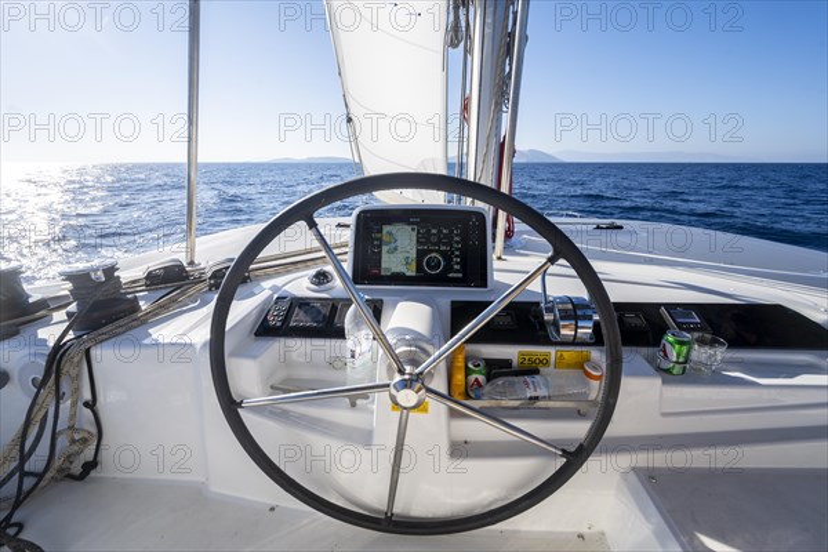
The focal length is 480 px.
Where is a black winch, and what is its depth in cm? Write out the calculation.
Location: (98, 296)
Endpoints: (73, 268), (117, 319)
Span in the image = √((117 - 73)² + (319 - 268)²) = 67 px
Real span ≈ 15.1 cm
Depth = focal length · real span / span in the image = 480 · 15.1 / 67 = 108.2 cm
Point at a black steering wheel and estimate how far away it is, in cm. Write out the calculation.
Location: (414, 377)
Endpoints: (213, 330), (616, 391)
Span in the image = √((616 - 213)² + (391 - 330)²) = 408 px
Real span ≈ 66.0 cm
Depth = focal length · real span / span in the image = 480 · 66.0 / 408 = 77.6 cm
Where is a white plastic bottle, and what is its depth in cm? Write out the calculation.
Location: (538, 387)
Endpoints: (483, 389), (588, 384)
Span in the image = √((588 - 483)² + (389 - 384)²) = 105 px
Real span ≈ 20.9 cm
Depth = focal length · real span / span in the image = 480 · 20.9 / 105 = 95.5 cm
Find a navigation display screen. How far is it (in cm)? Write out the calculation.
Location: (421, 247)
Endpoints: (353, 247), (487, 249)
Span in the image = √((487 - 353)² + (249 - 247)²) = 134 px
Real span ≈ 30.1 cm
Depth = focal length · real span / span in the image = 480 · 30.1 / 134 = 107.8 cm
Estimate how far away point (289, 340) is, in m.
1.073
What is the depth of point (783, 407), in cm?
92.5
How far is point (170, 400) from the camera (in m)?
1.037
